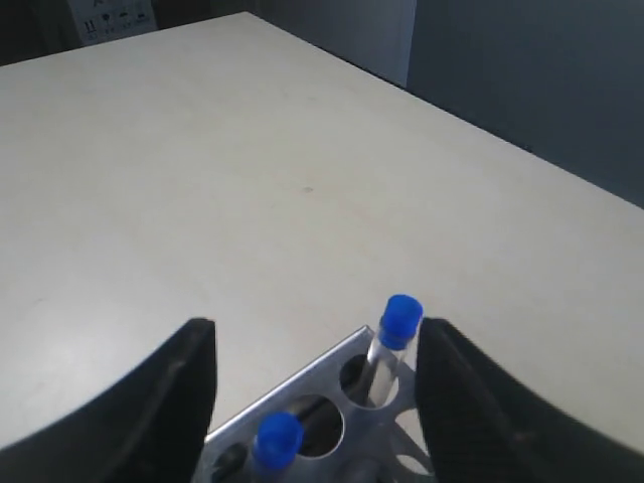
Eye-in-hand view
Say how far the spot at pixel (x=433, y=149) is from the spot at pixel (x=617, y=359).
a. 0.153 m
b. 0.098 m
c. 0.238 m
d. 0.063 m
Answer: c
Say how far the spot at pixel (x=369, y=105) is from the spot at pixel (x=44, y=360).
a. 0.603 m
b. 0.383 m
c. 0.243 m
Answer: b
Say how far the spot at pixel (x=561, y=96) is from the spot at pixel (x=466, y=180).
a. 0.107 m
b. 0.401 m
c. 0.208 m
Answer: b
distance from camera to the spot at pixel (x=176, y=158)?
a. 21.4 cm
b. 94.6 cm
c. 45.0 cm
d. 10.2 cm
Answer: c
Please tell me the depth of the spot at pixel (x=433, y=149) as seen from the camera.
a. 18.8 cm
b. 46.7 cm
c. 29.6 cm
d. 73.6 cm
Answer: b
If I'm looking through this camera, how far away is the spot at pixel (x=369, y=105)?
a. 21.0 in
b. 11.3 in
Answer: a
